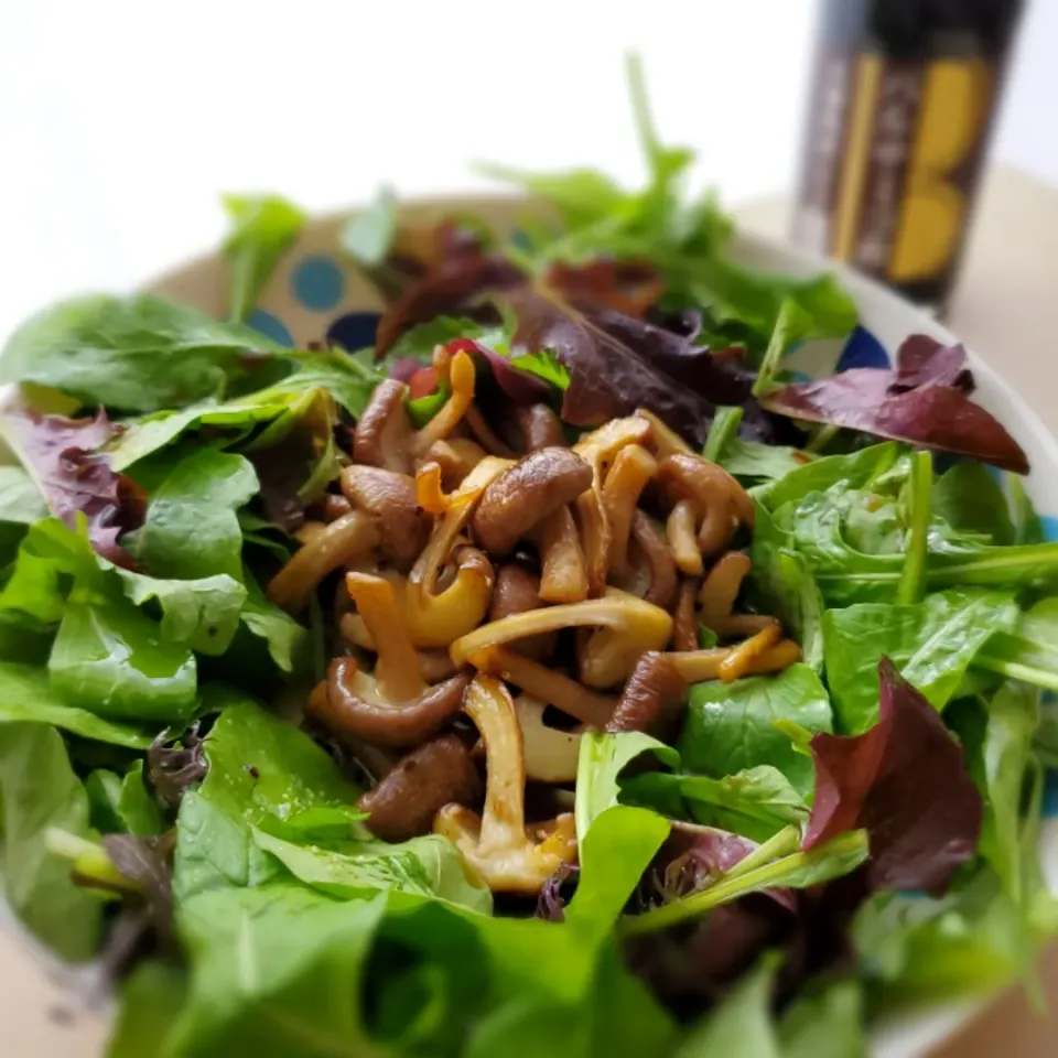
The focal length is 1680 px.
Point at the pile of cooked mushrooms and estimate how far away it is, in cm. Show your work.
Pixel: (515, 611)
Endpoints: (369, 827), (656, 421)
Apparent size = sqrt((656 - 369)^2 + (827 - 421)^2) = 497 px
True size: about 10.0 cm
Distance from the camera = focal length * true size / apparent size = 1680 * 10.0 / 497 = 33.8 cm
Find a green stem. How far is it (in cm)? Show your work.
Pixel: (748, 885)
Endpoints: (621, 929), (865, 841)
Apparent size = sqrt((865 - 621)^2 + (929 - 841)^2) = 259 px
True size: about 4.5 cm
Distance from the camera = focal length * true size / apparent size = 1680 * 4.5 / 259 = 29.2 cm
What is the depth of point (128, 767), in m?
0.31
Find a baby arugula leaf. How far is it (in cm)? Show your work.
Pixel: (908, 646)
Endpoints: (829, 679), (1016, 606)
Apparent size = sqrt((1016 - 829)^2 + (679 - 606)^2) = 201 px
True size: about 3.8 cm
Distance from the camera = focal length * true size / apparent size = 1680 * 3.8 / 201 = 31.8 cm
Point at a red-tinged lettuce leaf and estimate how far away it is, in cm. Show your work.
Pixel: (908, 406)
Endpoints: (765, 395), (1021, 447)
Apparent size = sqrt((1021 - 765)^2 + (447 - 395)^2) = 261 px
True size: about 5.7 cm
Distance from the camera = focal length * true size / apparent size = 1680 * 5.7 / 261 = 36.7 cm
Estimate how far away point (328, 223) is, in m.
0.43
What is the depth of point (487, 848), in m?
0.31
